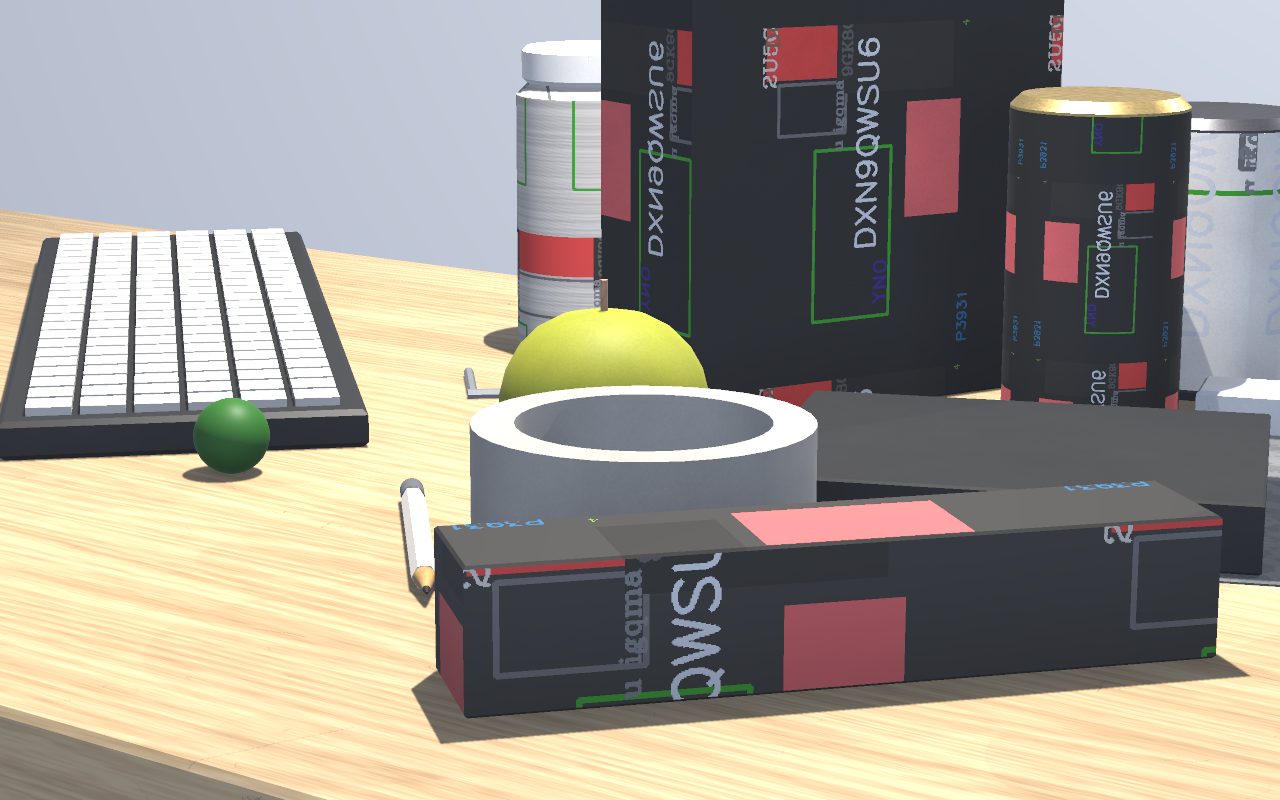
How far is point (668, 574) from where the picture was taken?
67.3cm

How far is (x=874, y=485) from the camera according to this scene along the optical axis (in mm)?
817

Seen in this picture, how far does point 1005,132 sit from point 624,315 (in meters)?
0.238

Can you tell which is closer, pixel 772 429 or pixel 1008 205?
pixel 772 429

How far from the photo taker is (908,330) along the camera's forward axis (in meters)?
1.028

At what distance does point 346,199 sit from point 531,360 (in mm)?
3164

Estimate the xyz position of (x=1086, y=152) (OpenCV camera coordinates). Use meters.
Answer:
(0.160, -0.088, 0.952)

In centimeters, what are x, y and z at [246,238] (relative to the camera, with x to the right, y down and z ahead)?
(-19.6, -8.0, 132.8)

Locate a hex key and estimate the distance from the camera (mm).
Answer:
(473, 387), 1043 mm

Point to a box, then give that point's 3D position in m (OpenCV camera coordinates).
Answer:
(821, 595), at (0.047, 0.050, 0.685)

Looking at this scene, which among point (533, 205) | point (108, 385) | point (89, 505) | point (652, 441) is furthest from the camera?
point (533, 205)

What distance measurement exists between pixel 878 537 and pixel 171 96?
11.371ft

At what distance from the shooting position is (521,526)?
697 mm

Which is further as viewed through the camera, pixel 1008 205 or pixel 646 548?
pixel 1008 205

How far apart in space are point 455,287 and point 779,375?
0.325 meters

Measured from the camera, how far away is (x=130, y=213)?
4090 mm

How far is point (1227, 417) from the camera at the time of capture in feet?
2.970

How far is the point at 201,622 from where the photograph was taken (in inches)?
29.47

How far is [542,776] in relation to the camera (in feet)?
2.061
